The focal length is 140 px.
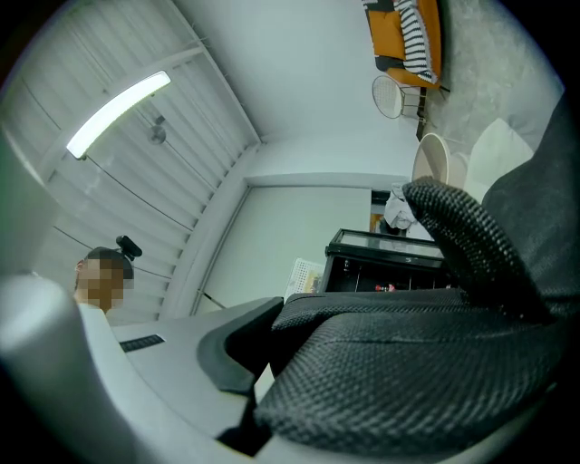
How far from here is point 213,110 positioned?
1578 mm

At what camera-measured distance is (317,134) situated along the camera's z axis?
6.507 feet

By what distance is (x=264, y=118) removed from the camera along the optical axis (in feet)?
6.64

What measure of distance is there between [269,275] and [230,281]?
537mm

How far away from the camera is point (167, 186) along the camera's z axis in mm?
1328

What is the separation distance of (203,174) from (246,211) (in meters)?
0.86

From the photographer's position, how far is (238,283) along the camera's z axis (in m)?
1.48

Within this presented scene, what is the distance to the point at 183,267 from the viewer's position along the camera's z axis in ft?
5.01

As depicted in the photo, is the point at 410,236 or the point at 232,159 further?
the point at 232,159

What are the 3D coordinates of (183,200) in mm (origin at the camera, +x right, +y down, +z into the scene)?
(-1412, -387, 1568)

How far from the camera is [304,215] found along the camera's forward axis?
1581 mm

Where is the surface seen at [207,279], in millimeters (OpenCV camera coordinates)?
(-1097, 693, 1661)

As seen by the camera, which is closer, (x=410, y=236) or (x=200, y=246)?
(x=410, y=236)

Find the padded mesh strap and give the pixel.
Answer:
(408, 362)

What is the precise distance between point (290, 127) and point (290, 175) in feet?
3.66

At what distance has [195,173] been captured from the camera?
5.396 ft

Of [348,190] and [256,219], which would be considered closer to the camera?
[348,190]

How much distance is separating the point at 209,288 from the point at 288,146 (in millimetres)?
2475
